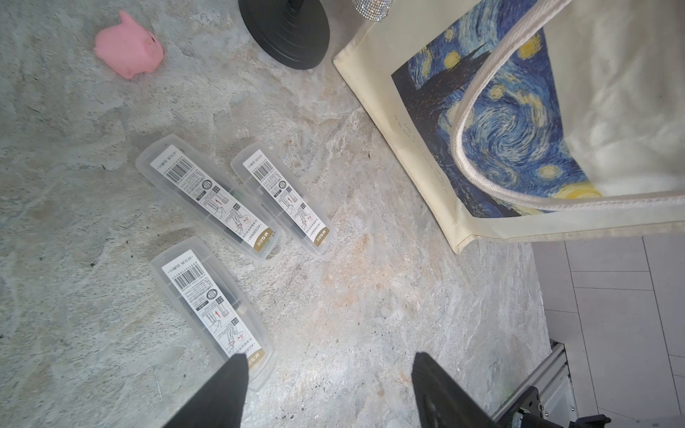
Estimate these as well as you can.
Query: How far forward must the end effector still travel before its fingertips draw level with the black round stand near x=286, y=25?
Result: roughly 27.9 centimeters
Query: In this image, how far are the gripper's fingertips from the pink toy near x=129, y=49?
Result: roughly 25.6 centimeters
Query: Compared with the jaws, is the black round stand near x=286, y=25 on the left or the right?
Result: left
